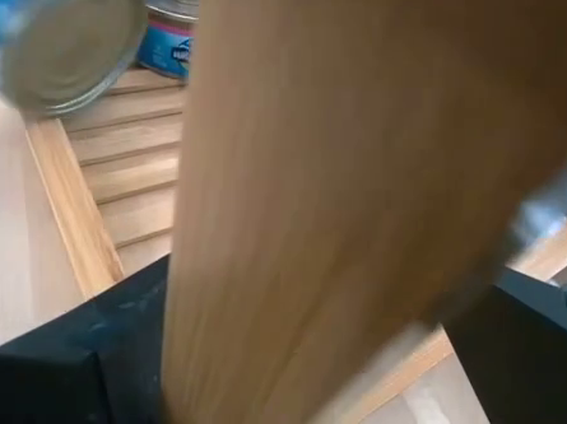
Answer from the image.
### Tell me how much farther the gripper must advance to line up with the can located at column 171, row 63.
The can located at column 171, row 63: 16.4 cm.

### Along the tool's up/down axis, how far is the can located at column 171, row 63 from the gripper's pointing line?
Estimate: 4.3 cm up.

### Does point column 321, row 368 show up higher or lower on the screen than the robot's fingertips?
Point column 321, row 368 is lower in the image.

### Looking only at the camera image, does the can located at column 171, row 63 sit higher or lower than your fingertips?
The can located at column 171, row 63 is higher in the camera image.

